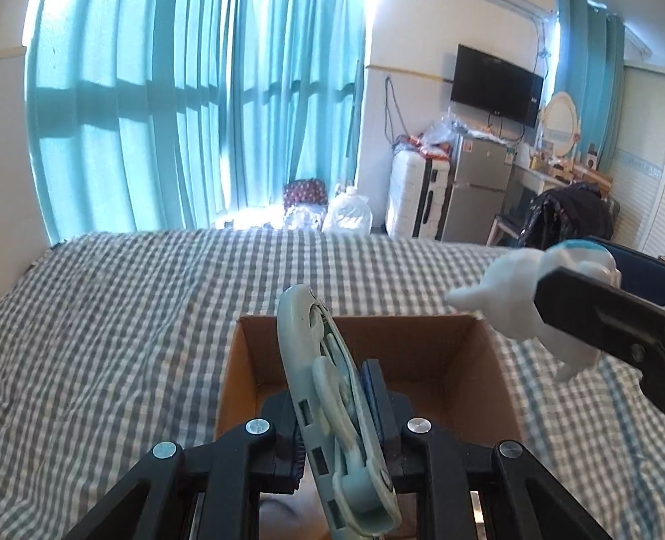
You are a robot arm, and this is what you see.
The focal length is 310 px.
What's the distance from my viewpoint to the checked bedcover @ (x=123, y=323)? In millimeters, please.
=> 351 millimeters
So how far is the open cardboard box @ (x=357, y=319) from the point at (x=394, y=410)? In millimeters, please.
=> 167 millimeters
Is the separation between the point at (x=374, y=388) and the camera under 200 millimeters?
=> yes
